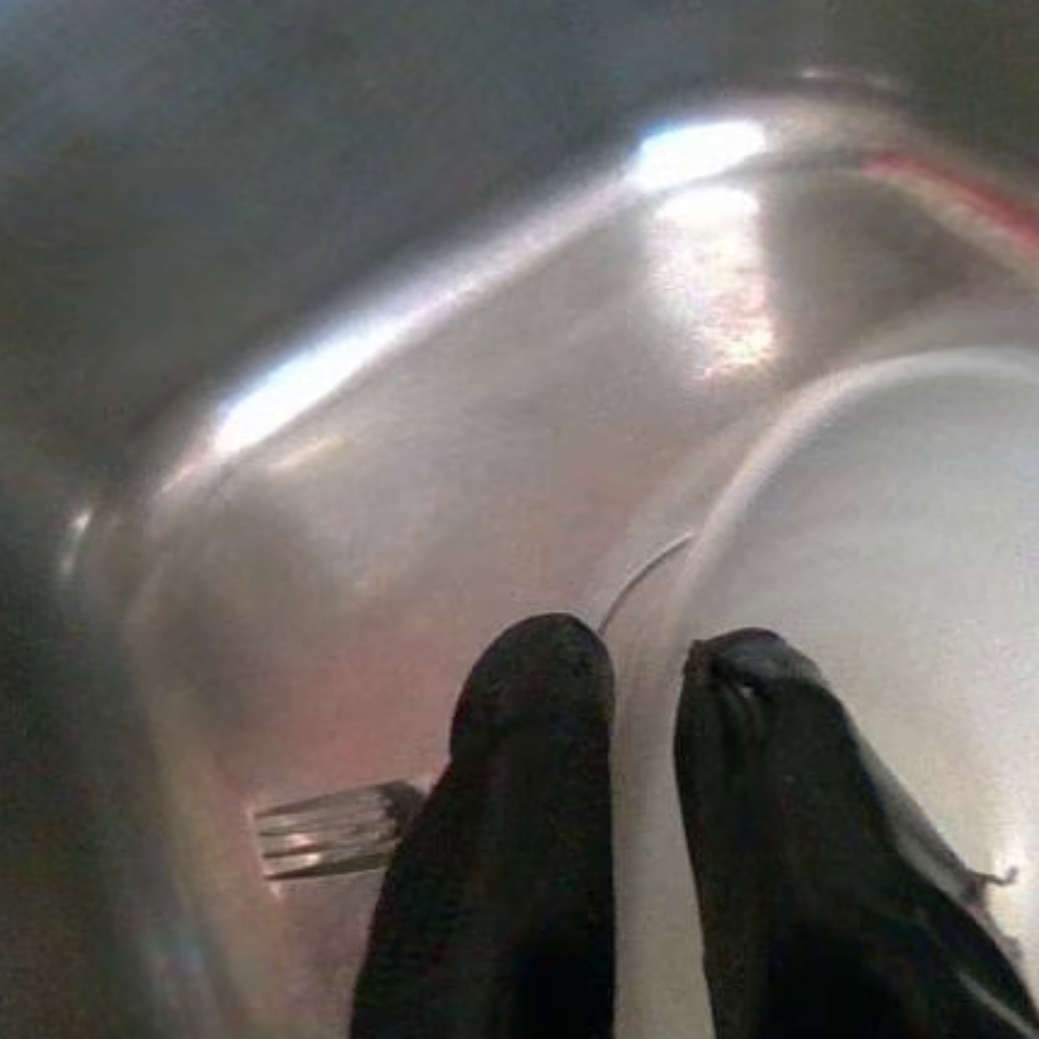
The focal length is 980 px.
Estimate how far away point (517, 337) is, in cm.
31.7
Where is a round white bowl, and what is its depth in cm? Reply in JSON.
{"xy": [986, 730], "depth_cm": 15.4}
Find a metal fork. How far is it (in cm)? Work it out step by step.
Pixel: (337, 831)
Endpoints: (338, 793), (347, 872)
Size in pixels = sqrt((347 - 338)^2 + (872 - 793)^2) = 80 px
True size: about 2.1 cm
Distance = focal length * true size / size in pixels = 980 * 2.1 / 80 = 25.7 cm
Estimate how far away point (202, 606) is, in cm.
28.4
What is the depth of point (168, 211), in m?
0.270
